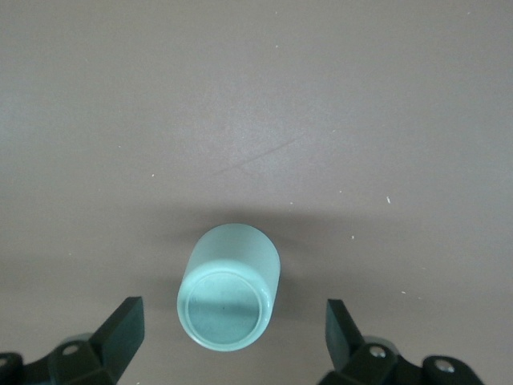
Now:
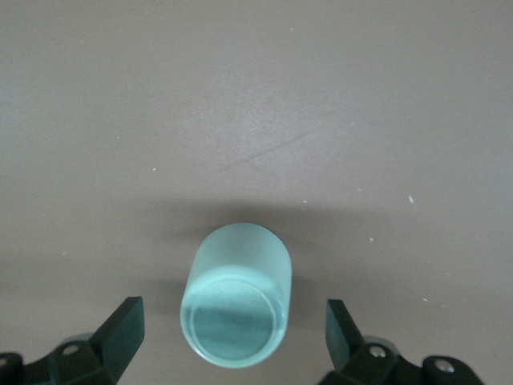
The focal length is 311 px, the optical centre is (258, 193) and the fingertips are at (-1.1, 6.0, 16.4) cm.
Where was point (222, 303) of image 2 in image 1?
[214, 293]
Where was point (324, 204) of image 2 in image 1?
[309, 205]
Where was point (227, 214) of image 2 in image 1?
[220, 216]
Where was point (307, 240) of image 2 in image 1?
[294, 239]
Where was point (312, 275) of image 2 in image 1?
[300, 272]
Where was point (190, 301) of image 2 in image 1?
[185, 292]
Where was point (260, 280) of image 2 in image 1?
[247, 272]
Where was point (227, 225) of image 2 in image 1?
[220, 226]
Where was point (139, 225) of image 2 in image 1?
[139, 227]
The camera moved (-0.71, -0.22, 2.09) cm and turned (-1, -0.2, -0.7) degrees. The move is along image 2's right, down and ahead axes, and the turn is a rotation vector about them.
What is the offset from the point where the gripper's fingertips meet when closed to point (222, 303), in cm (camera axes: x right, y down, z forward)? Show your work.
In image 1: (214, 293)
Lens distortion: small
With the camera's turn undone = (214, 293) rotated by (1, 0.2, 0.7) degrees = (214, 286)
Disparity in y = 286 − 303 = -17 px
Pixels from centre = 286 − 193 = 93 px
Depth = (focal length × move down − pixels from centre × move ahead) ÷ disparity = (311 × (-0.22) − 93 × 2.09) ÷ (-17) = (-68.42 − 194.37) ÷ (-17) = -262.79 ÷ (-17) = 15.5 cm
Right of the camera = (x − centre x) × depth ÷ focal length = (222 − 258) × 15.5 ÷ 311 = -1.8 cm
Down from the camera = (y − centre y) × depth ÷ focal length = (303 − 193) × 15.5 ÷ 311 = 5.5 cm
Offset = (right, down, depth) − fingertips = (-1.8, 5.5, 15.5) − (-1.1, 6.0, 16.4) = (-0.7, -0.5, -0.9) cm
Is that point where the fingertips would close? yes
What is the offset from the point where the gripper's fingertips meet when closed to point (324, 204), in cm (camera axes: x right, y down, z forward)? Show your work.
In image 1: (309, 205)
Lens distortion: small
With the camera's turn undone = (309, 205) rotated by (1, 0.2, 0.7) degrees = (310, 200)
Disparity in x = 310 − 324 = -14 px
Pixels from centre = 310 − 258 = 52 px
Depth = (focal length × move right − pixels from centre × move ahead) ÷ disparity = (311 × (-0.71) − 52 × 2.09) ÷ (-14) = (-220.81 − 108.68) ÷ (-14) = -329.49 ÷ (-14) = 23.5 cm
Right of the camera = (x − centre x) × depth ÷ focal length = (324 − 258) × 23.5 ÷ 311 = 5.0 cm
Down from the camera = (y − centre y) × depth ÷ focal length = (204 − 193) × 23.5 ÷ 311 = 0.8 cm
Offset = (right, down, depth) − fingertips = (5.0, 0.8, 23.5) − (-1.1, 6.0, 16.4) = (6.1, -5.2, 7.1) cm
Is that point where the fingertips would close? no
